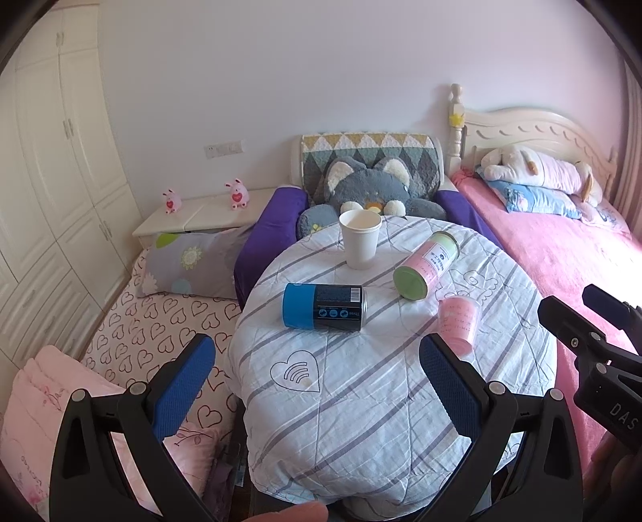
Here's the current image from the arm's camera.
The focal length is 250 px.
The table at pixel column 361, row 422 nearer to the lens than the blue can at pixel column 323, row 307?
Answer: Yep.
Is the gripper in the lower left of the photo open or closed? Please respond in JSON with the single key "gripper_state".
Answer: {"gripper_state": "open"}
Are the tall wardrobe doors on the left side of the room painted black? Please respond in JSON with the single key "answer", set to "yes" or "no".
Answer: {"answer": "no"}
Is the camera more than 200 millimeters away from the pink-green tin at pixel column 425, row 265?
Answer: Yep.
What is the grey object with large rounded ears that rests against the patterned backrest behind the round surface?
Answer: It is a plush toy shaped like an animal.
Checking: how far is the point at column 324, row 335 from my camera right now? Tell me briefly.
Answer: Approximately 342 millimeters.
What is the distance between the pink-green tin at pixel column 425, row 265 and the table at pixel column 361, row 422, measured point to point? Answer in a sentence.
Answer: My estimate is 236 millimeters.
